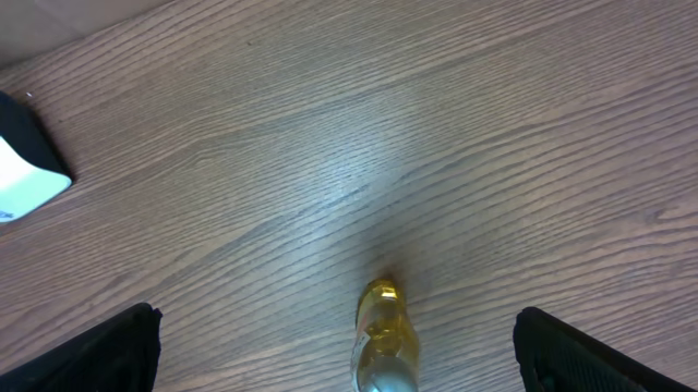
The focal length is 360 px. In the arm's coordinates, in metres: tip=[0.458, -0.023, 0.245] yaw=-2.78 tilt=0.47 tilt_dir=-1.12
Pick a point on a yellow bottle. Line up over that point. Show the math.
Yellow bottle: at (384, 338)
Where the gripper would land: (358, 241)
Error right in the image ≈ 0.018 m
Error up in the image ≈ -0.045 m
Image right, in the arm's axes = (cos(yaw), sin(yaw)) = (cos(-2.78), sin(-2.78)) = (-0.935, -0.354)
Image up, in the arm's axes = (-sin(yaw), cos(yaw)) = (0.354, -0.935)
Move = error right × image right + error up × image up = 0.018 × (-0.935, -0.354) + (-0.045) × (0.354, -0.935) = (-0.033, 0.036) m
New position = tip + move = (0.458, -0.023) + (-0.033, 0.036) = (0.425, 0.013) m
Length of the move = √((-0.033)² + 0.036²) = 0.049 m
Lined up before moving (within 0.02 m)? 0.049 ≥ 0.02, so no
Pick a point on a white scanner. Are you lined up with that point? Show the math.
White scanner: at (22, 179)
Where the gripper would land: (358, 241)
Error right in the image ≈ -0.307 m
Error up in the image ≈ 0.056 m
Image right, in the arm's axes = (cos(yaw), sin(yaw)) = (cos(-2.78), sin(-2.78)) = (-0.935, -0.354)
Image up, in the arm's axes = (-sin(yaw), cos(yaw)) = (0.354, -0.935)
Move = error right × image right + error up × image up = -0.307 × (-0.935, -0.354) + 0.056 × (0.354, -0.935) = (0.307, 0.056) m
New position = tip + move = (0.458, -0.023) + (0.307, 0.056) = (0.765, 0.033) m
Length of the move = √(0.307² + 0.056²) = 0.312 m
Lined up (within 0.02 m)? 0.312 ≥ 0.02, so no
